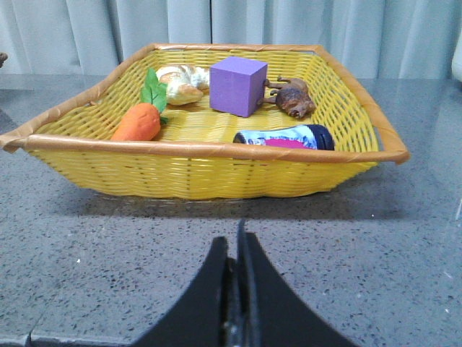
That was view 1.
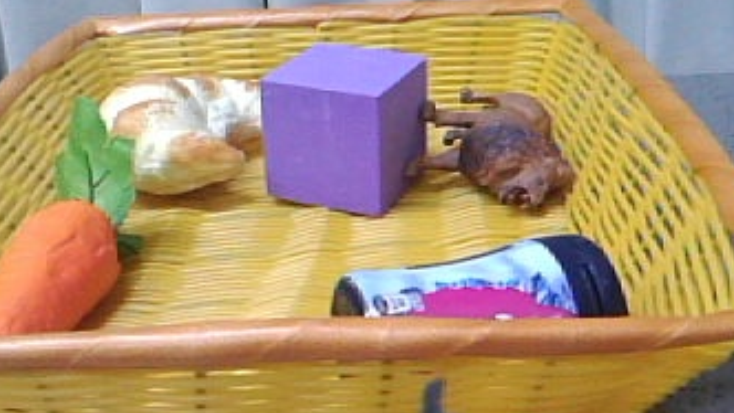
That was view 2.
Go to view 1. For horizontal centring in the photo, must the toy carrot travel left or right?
right
